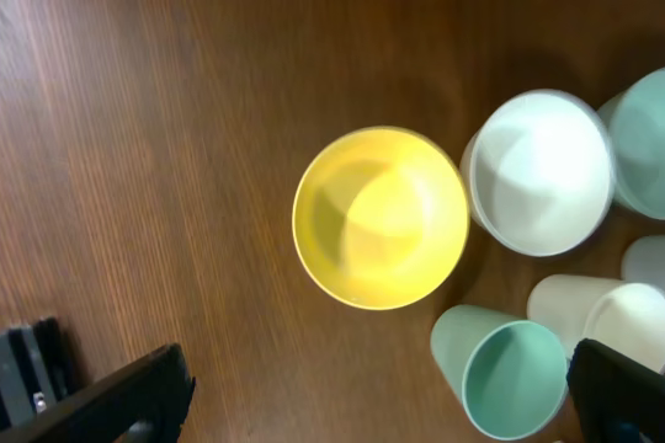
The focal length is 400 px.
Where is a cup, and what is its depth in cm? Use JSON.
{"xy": [496, 351], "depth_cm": 31.5}
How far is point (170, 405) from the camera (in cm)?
8.7
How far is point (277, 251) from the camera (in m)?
0.296
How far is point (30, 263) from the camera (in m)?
0.258
